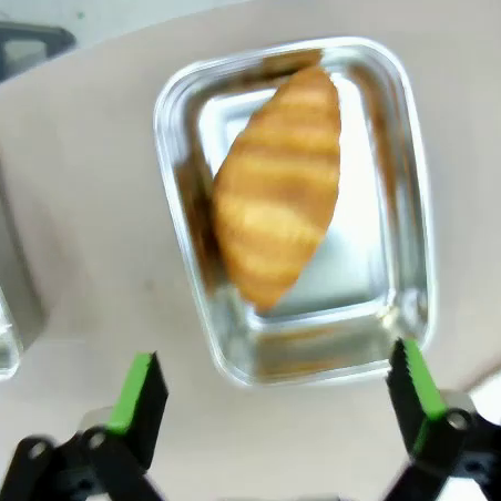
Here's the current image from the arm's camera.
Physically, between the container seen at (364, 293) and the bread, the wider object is the container.
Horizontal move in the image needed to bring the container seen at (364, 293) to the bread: left.
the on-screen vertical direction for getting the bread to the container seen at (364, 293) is down
